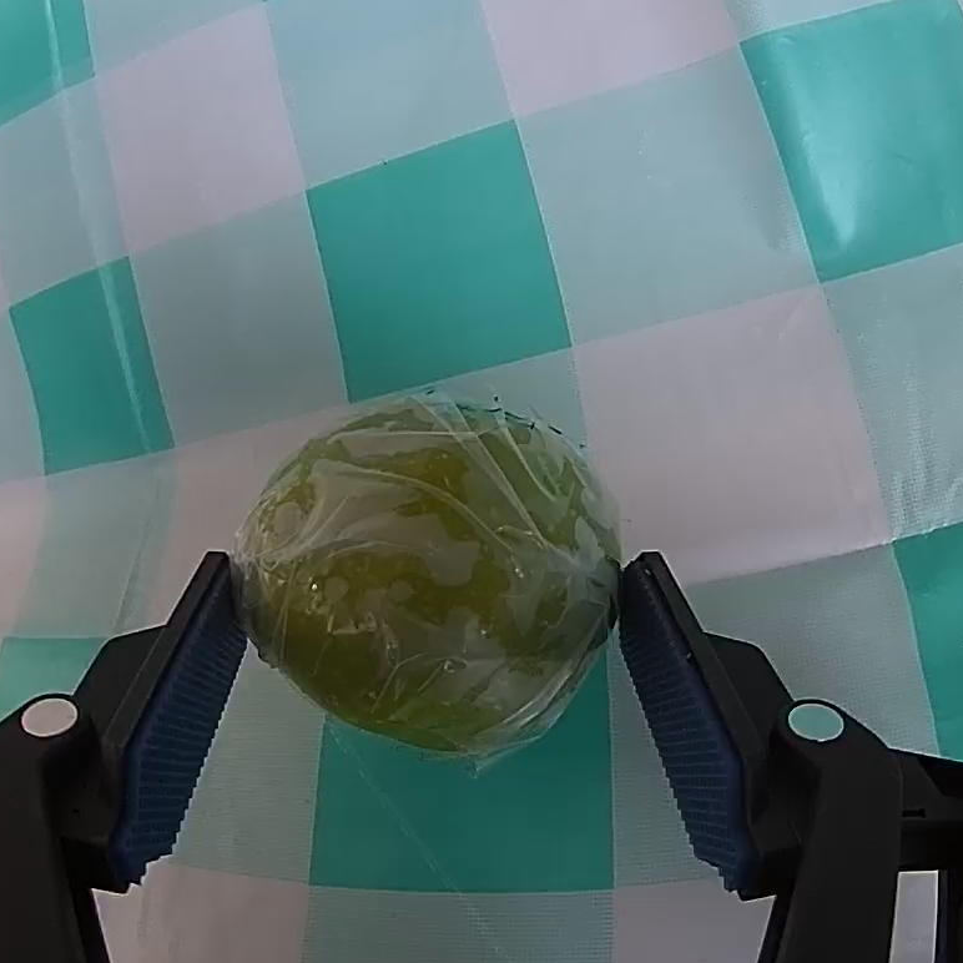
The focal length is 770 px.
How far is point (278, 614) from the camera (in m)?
0.10
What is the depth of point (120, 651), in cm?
9.1
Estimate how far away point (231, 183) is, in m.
0.19
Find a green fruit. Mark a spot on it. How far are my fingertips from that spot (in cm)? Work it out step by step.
Where the fingertips would meet: pixel (439, 592), depth ≈ 12.9 cm
Green fruit: pixel (430, 555), depth ≈ 9.6 cm
Ahead = object depth − fingertip depth = 9.6 − 12.9 = -3.3 cm
Right of the fingertips ≈ -0.1 cm
Down from the fingertips ≈ -1.4 cm
Distance = √(ahead² + right² + down²) = √((-3.3)² + (-0.1)² + (-1.4)²) = 3.6 cm
